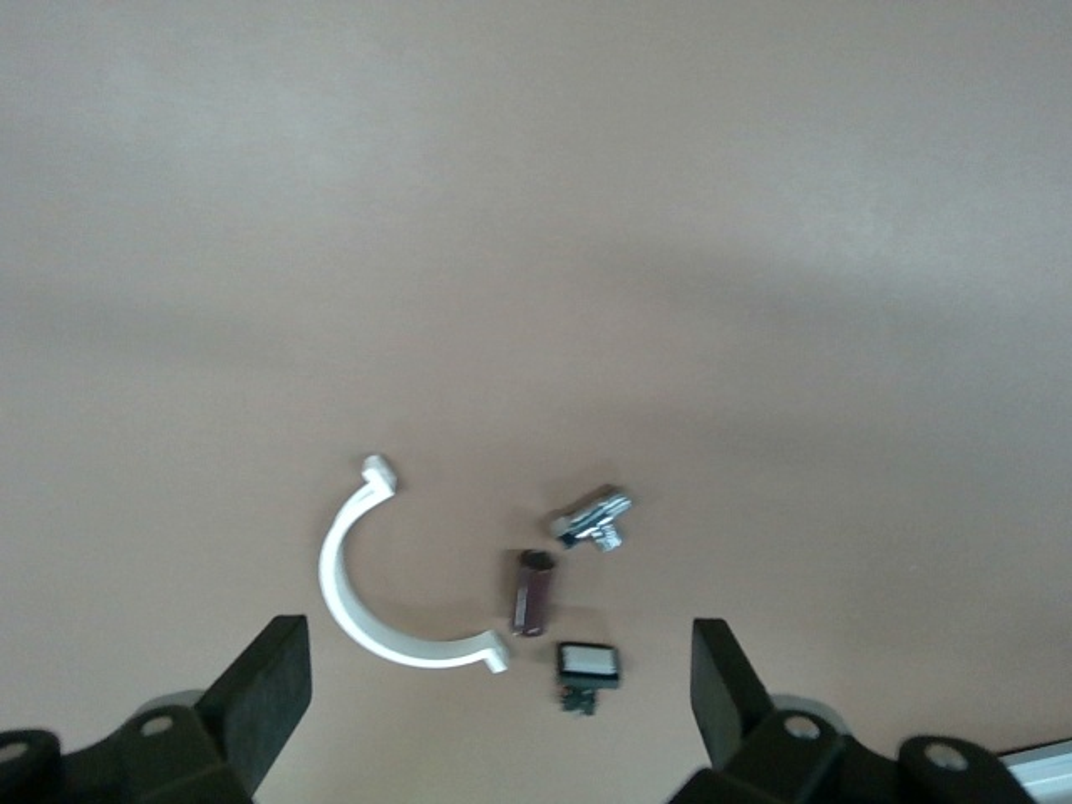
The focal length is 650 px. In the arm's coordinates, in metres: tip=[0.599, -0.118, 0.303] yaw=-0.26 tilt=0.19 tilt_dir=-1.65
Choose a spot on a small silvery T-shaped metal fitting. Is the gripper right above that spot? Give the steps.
Small silvery T-shaped metal fitting: at (590, 518)
Where the gripper would land: (510, 377)
Offset right in the picture ≈ 0.055 m
Offset up in the picture ≈ -0.105 m
Picture right, in the arm's axes = (cos(yaw), sin(yaw)) = (cos(-0.26), sin(-0.26)) = (0.966, -0.257)
Picture up, in the arm's axes = (-sin(yaw), cos(yaw)) = (0.257, 0.966)
Move = offset right * picture right + offset up * picture up = 0.055 * (0.966, -0.257) + (-0.105) * (0.257, 0.966) = (0.026, -0.116) m
Goal = tip + move = (0.599, -0.118) + (0.026, -0.116) = (0.625, -0.234) m
Length of the move = sqrt(0.026^2 + (-0.116)^2) = 0.119 m
Lined up (within 0.02 m)? 0.119 >= 0.02, so no
